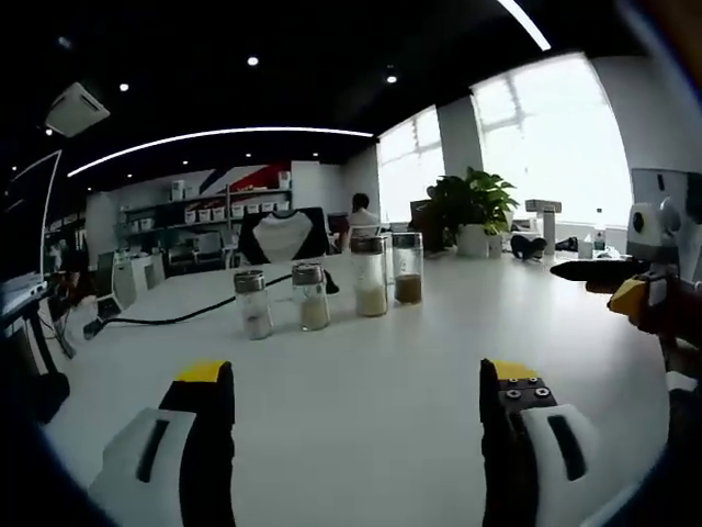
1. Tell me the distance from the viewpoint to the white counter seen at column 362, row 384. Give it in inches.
7.5
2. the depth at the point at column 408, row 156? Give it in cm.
346.3
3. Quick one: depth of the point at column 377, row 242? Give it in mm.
337
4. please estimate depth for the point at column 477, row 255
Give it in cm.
82.9
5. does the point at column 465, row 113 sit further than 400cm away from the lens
no
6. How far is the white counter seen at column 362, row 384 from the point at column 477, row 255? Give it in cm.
80.4
